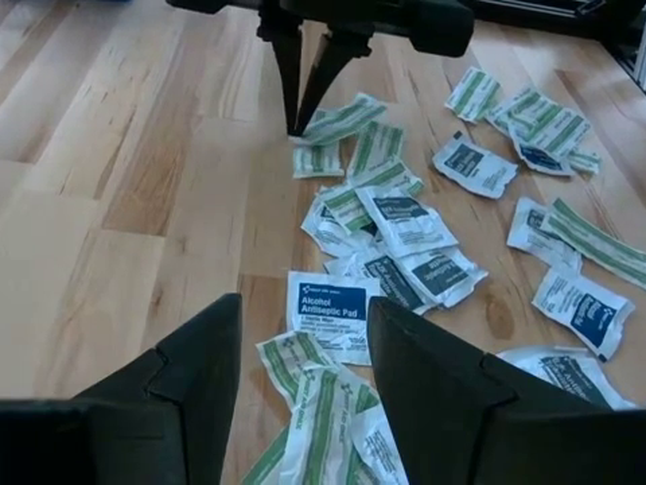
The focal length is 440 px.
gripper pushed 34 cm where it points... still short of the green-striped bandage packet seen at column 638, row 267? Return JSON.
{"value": false}
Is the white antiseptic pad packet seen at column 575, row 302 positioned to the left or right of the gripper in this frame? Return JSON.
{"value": "right"}
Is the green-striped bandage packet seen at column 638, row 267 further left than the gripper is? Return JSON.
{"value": false}
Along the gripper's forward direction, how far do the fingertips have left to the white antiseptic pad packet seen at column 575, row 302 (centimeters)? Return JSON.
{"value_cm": 14.1}
